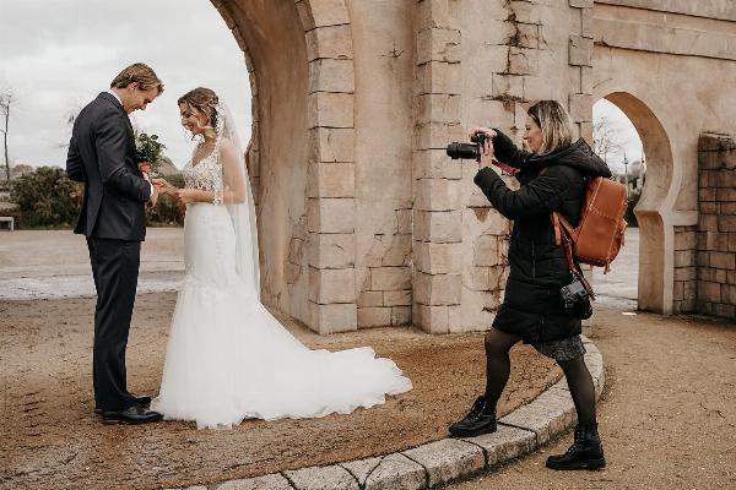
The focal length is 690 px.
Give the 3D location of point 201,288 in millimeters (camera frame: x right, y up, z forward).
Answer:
(-1086, -284, 4520)

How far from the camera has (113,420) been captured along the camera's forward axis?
4219 mm

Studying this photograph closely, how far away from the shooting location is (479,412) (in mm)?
4039

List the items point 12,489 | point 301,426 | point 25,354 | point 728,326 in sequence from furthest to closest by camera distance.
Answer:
point 728,326, point 25,354, point 301,426, point 12,489

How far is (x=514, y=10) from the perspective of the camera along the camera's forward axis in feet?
23.5

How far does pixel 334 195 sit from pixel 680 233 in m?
5.49

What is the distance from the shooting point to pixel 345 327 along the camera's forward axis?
6.91 metres

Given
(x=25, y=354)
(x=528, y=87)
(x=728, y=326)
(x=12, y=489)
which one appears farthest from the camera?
(x=728, y=326)

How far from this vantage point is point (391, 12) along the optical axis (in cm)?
704

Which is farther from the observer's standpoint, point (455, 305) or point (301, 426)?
point (455, 305)

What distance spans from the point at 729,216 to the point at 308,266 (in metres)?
5.89

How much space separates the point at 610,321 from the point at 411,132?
3788mm

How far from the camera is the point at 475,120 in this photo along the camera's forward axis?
708 centimetres

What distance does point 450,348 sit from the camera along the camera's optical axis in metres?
6.37

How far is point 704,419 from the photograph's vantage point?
475 cm

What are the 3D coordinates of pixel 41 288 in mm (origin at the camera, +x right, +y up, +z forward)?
(-4909, -654, 10391)

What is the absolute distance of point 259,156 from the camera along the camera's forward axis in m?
8.98

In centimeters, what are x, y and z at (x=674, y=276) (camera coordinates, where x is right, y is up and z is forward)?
(425, -43, 961)

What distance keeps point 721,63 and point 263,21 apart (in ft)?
21.7

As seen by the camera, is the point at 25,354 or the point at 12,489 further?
the point at 25,354

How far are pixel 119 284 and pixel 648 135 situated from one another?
8.03 m

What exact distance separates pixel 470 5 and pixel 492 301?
9.94 ft

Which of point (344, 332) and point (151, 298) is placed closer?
point (344, 332)
